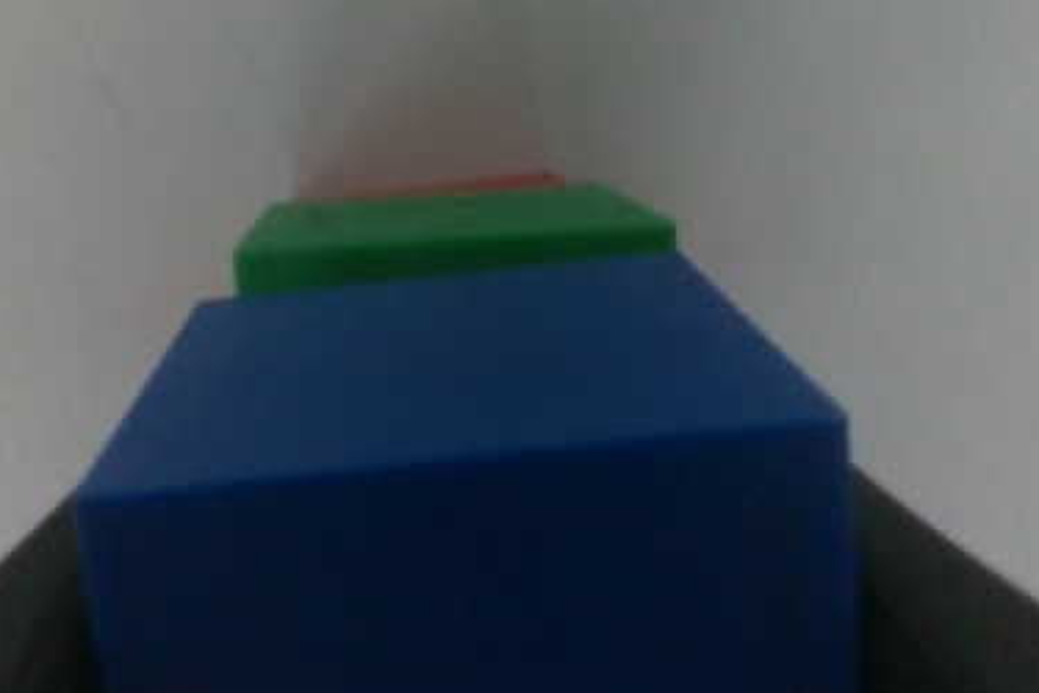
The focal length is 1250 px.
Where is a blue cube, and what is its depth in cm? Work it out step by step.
Position in the image: (466, 489)
Endpoints: (87, 479), (849, 479)
Size in the image = 849 - 87 = 762 px
Real size ≈ 5.9 cm
Depth = focal length × real size / size in the image = 1250 × 5.9 / 762 = 9.7 cm
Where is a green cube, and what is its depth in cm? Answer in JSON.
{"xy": [317, 245], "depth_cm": 19.0}
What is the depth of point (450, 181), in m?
0.236
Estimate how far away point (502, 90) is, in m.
0.234
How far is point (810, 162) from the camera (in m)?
0.236
